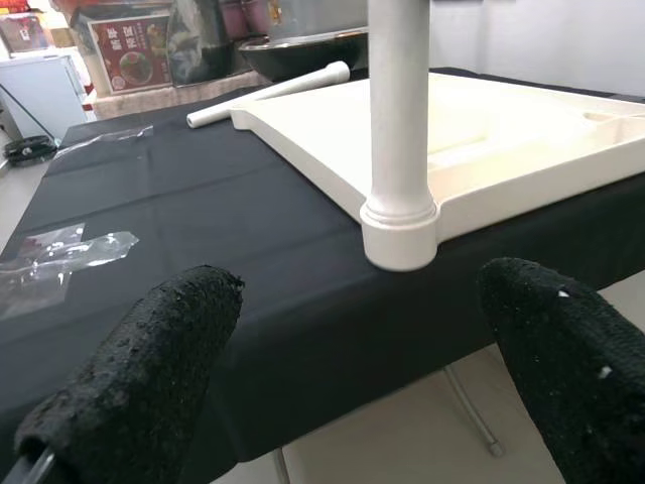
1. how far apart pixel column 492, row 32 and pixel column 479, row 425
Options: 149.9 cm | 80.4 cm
80.4 cm
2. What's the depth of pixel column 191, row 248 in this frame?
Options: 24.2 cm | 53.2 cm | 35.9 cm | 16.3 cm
35.9 cm
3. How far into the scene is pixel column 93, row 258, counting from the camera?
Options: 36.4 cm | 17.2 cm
36.4 cm
